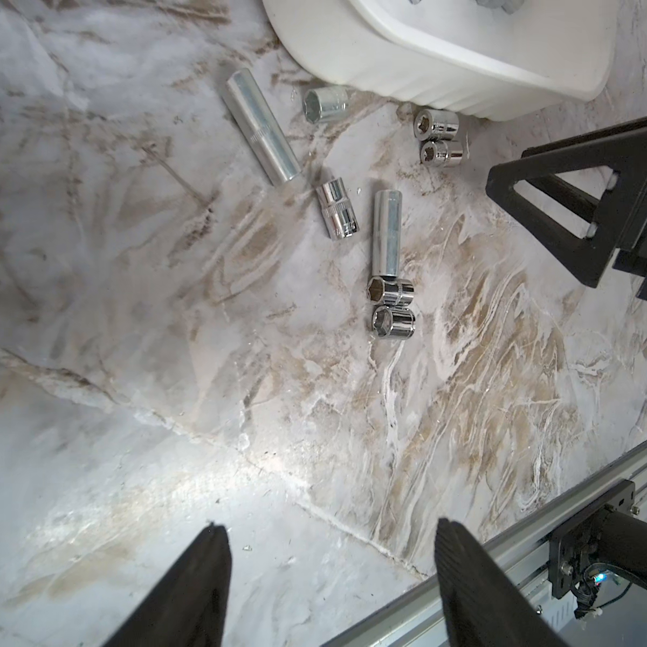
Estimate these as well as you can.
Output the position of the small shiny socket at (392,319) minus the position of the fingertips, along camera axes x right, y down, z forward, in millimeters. 34, -60, 123
